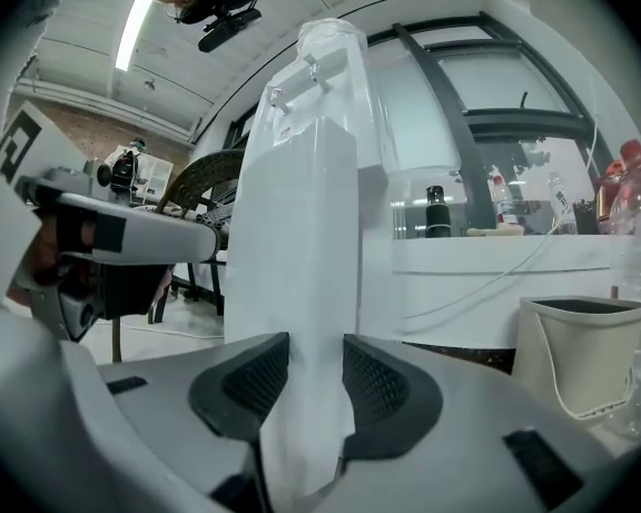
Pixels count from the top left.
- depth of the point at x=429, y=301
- About 39.0 cm from the camera.
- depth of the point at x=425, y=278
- About 40.1 cm from the camera.
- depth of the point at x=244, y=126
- About 213.7 cm from the camera.
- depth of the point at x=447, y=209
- About 54.5 cm from the camera.
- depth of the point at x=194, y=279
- About 108.5 cm from the camera.
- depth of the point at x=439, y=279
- About 38.2 cm from the camera.
